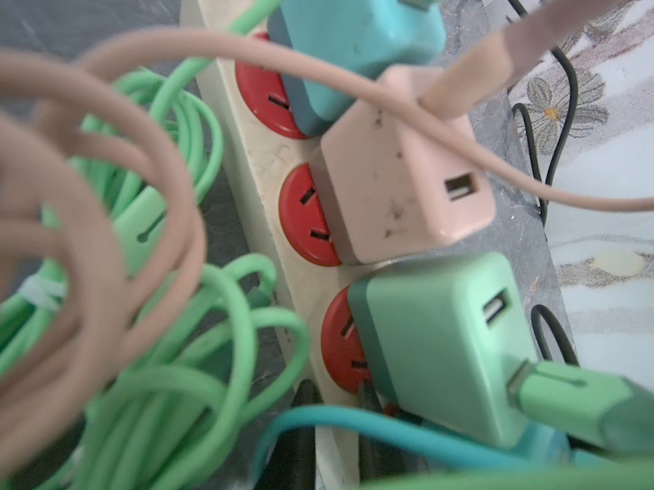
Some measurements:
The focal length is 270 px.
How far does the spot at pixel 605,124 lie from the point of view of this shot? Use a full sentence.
The camera sees the spot at pixel 605,124 at a depth of 0.313 metres.
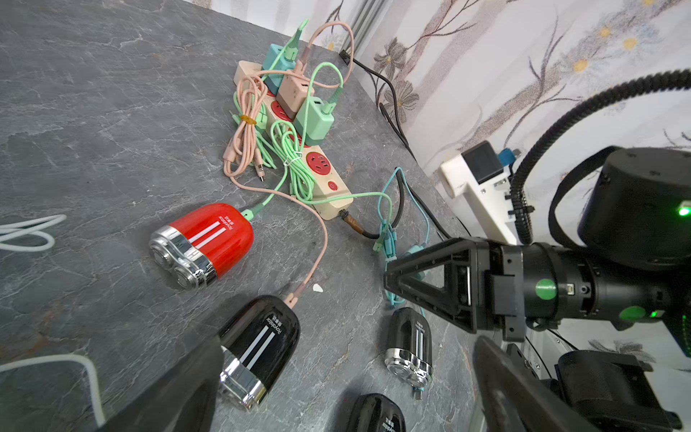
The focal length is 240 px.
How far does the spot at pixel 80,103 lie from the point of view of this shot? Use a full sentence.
The camera sees the spot at pixel 80,103 at a depth of 0.219 metres.
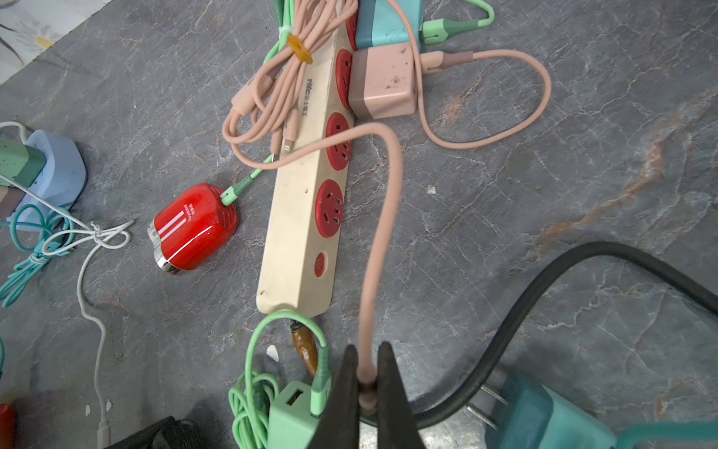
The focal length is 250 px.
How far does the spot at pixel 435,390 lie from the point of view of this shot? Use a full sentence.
The camera sees the spot at pixel 435,390 at a depth of 0.153 metres.
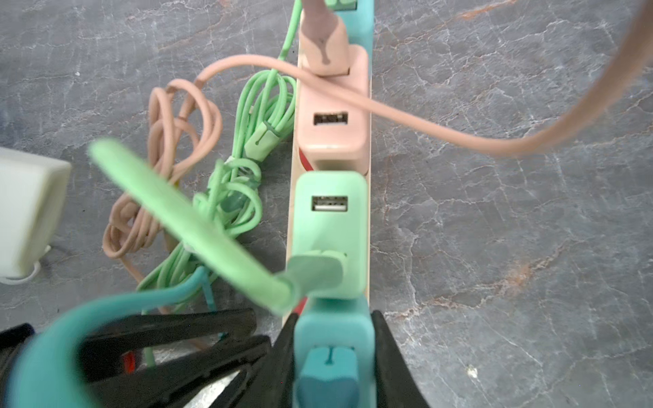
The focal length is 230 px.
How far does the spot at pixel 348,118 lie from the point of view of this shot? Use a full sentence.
The camera sees the spot at pixel 348,118 at a depth of 0.083 metres.
